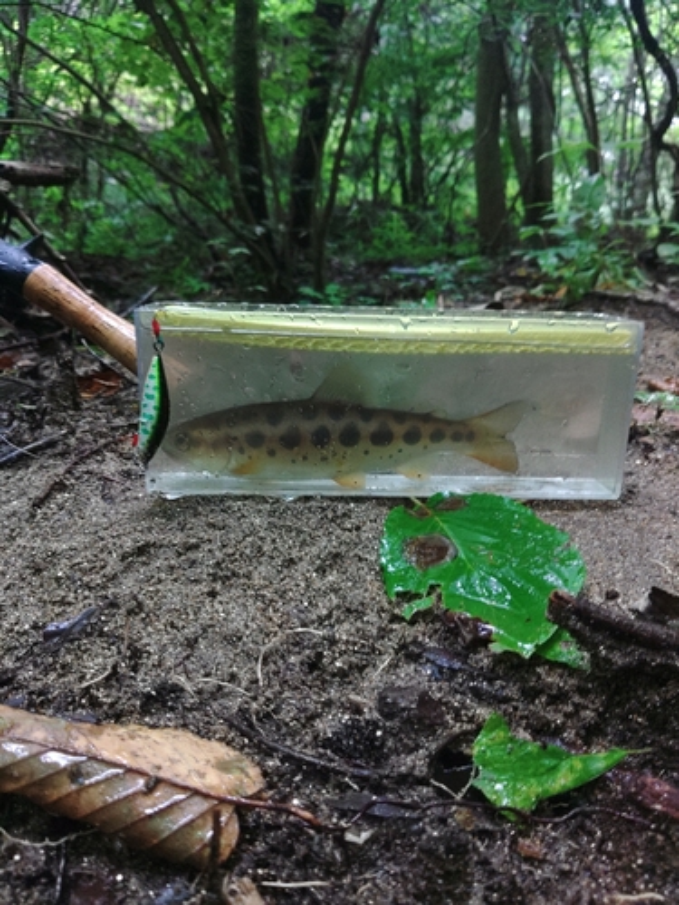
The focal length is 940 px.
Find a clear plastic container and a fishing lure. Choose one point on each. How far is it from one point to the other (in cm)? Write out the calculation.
Clear plastic container: pixel (390, 402), depth ≈ 38.4 cm
Fishing lure: pixel (154, 400), depth ≈ 35.8 cm
Gap in the image plane ≈ 9.1 cm
Depth gap = 38.4 − 35.8 = 2.6 cm
Total distance = √(gap in the image plane² + depth gap²) = √(9.1² + 2.6²) = 9.5 cm
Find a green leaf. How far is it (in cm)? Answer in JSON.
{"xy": [486, 567], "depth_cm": 32.7}
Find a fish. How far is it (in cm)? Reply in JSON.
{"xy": [339, 442], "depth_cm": 38.1}
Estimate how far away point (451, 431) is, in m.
0.385
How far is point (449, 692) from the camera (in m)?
0.287
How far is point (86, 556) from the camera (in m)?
0.339
